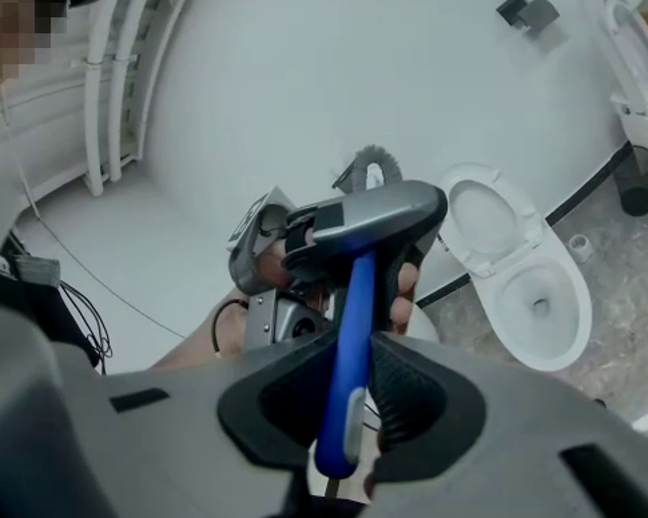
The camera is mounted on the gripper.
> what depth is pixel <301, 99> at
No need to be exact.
0.80 metres
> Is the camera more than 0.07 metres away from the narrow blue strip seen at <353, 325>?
Yes
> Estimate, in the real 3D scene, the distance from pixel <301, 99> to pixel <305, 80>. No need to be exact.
0.09 metres
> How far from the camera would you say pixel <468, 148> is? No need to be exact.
0.71 metres
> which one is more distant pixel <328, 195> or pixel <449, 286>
Pixel <449, 286>
